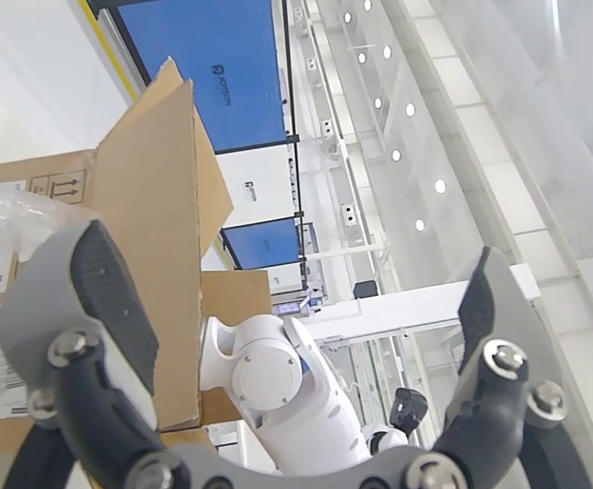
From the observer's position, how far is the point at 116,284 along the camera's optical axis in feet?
0.341

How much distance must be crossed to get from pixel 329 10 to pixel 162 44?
762.0cm

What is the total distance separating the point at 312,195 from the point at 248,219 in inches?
137.70

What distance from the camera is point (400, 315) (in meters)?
5.492

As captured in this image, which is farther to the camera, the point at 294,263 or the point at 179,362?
the point at 294,263

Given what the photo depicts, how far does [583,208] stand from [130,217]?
5.621 m

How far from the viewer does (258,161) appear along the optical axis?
3509mm

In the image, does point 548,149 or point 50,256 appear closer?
point 50,256

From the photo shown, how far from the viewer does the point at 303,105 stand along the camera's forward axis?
311.54 inches

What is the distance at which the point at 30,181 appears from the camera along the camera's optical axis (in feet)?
1.050

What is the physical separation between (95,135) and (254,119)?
1.377 meters

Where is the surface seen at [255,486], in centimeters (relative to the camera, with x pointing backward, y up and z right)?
(-6.2, -4.0, -0.7)

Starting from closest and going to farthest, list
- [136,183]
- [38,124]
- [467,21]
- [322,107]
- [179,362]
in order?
[179,362]
[136,183]
[38,124]
[467,21]
[322,107]

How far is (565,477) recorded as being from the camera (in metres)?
0.071

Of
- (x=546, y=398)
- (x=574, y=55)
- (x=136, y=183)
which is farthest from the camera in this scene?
(x=574, y=55)

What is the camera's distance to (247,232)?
179.99 inches

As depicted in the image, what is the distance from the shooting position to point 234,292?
1.976 ft

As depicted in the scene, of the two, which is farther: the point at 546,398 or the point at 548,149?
the point at 548,149

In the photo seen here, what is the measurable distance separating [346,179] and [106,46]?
6154mm

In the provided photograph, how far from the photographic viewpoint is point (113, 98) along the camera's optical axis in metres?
2.225

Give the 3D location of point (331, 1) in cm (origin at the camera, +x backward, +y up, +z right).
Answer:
(-853.1, 573.6, 82.0)

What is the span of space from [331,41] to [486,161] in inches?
199.67

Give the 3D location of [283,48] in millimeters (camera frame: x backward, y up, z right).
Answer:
(-2528, 1354, -89)
